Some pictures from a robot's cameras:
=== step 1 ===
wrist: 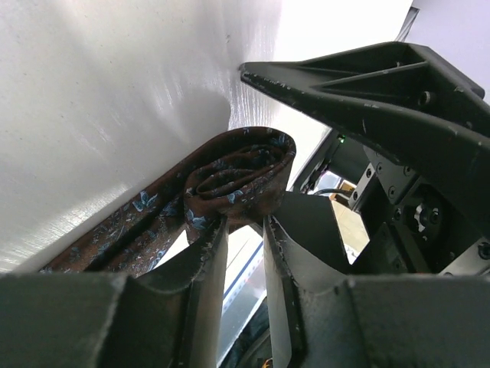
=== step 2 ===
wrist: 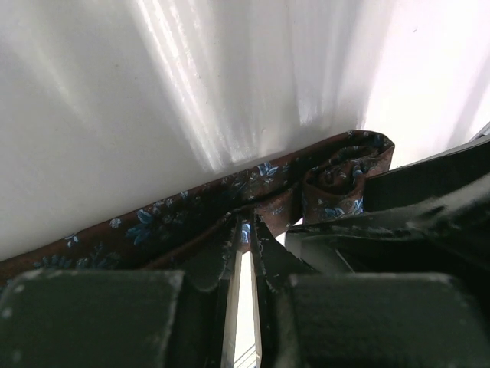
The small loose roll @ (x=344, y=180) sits 17 centimetres from the camera.
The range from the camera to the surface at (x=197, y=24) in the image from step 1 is 10 centimetres.
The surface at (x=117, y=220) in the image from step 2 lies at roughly 10 centimetres from the camera.
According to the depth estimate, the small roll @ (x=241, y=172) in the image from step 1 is 13 centimetres from the camera.
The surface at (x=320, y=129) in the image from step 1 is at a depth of 36 centimetres.
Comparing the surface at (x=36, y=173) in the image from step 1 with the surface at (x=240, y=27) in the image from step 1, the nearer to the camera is the surface at (x=36, y=173) in the image from step 1.
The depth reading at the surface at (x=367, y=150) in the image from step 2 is 18 centimetres.
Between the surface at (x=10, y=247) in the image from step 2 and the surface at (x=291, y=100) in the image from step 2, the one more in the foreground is the surface at (x=10, y=247) in the image from step 2.
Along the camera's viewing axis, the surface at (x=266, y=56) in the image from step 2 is 11 centimetres out.
